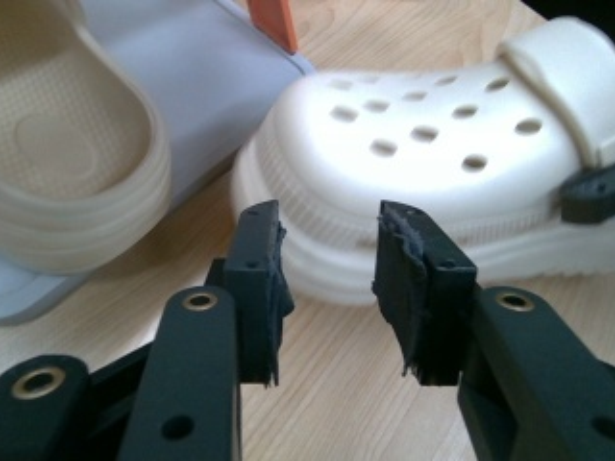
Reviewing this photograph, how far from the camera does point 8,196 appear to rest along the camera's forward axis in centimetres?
13.7

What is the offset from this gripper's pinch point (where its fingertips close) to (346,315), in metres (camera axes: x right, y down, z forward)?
(0.016, 0.038, 0.110)

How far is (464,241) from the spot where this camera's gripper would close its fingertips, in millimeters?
85

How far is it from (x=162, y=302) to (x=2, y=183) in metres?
0.09

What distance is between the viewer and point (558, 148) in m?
0.16

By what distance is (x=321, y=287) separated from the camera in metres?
0.17

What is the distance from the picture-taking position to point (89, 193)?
0.17 meters

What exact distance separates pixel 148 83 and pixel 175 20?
6.1 cm

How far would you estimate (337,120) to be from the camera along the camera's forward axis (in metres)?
0.15

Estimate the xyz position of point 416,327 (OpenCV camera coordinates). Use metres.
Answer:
(0.021, 0.019, 0.082)

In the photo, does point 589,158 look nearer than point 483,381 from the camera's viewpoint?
No

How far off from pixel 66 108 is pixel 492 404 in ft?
0.64

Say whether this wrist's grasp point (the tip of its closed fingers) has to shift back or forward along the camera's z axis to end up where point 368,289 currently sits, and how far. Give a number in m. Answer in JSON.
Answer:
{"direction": "forward", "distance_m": 0.062}

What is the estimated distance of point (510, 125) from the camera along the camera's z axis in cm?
16.1

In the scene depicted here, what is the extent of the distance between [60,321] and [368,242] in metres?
0.14

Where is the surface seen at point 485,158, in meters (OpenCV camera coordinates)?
(0.066, -0.027, 0.157)

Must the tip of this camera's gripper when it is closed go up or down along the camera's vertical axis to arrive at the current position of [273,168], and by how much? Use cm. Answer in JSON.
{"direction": "up", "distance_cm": 3.1}

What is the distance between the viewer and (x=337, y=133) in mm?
147

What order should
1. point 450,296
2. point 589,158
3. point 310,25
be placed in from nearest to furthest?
point 450,296 → point 589,158 → point 310,25

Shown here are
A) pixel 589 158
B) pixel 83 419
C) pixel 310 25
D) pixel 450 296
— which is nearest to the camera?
pixel 83 419

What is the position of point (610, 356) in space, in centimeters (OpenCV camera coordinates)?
(18.6, 7.8, 26.4)

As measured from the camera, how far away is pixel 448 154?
15.5cm

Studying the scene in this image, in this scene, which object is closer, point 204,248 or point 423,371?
point 423,371

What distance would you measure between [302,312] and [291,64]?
0.17 m

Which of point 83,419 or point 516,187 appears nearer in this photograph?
point 83,419

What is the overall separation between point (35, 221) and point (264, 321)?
0.366ft

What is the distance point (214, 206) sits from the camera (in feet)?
0.75
